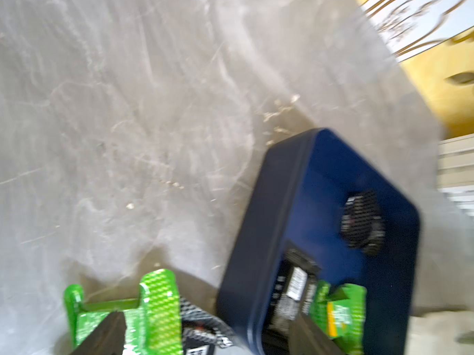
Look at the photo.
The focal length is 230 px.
Query: Is the green cookie packet seen at (x=337, y=310) leftwards compared to the claw?
A) Yes B) No
Result: B) No
Query: What's the approach distance from the fingertips to the green cookie packet seen at (x=337, y=310)?
A) 217 mm B) 100 mm
Result: B) 100 mm
